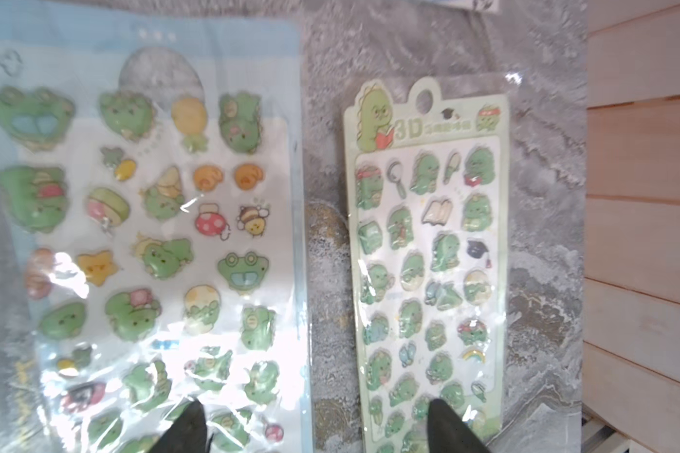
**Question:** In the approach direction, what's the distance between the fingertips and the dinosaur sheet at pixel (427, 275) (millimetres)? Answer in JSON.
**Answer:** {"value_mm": 83}

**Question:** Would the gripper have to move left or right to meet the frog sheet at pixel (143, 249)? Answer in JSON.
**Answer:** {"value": "left"}

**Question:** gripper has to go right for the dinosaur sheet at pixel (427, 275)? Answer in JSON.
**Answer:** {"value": true}

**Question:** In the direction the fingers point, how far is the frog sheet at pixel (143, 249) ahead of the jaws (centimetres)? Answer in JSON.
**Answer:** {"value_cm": 4.2}

